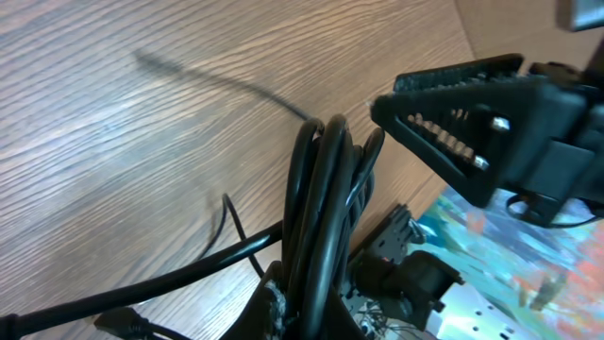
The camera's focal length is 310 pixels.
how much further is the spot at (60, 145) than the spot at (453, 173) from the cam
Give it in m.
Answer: Compared with the spot at (453, 173), the spot at (60, 145) is farther from the lens by 0.147 m.
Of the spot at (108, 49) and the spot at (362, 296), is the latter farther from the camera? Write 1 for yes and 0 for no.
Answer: 1
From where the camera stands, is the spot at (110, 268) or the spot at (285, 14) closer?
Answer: Of the spot at (110, 268) and the spot at (285, 14), nearest the camera position is the spot at (110, 268).
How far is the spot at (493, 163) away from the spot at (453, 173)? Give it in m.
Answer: distance from the spot at (493, 163) to the spot at (453, 173) is roughly 0.020 m
